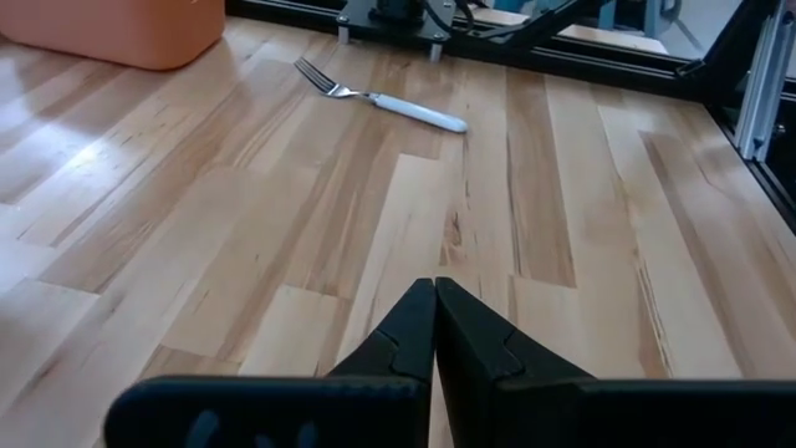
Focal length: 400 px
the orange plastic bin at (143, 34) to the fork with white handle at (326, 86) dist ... 16cm
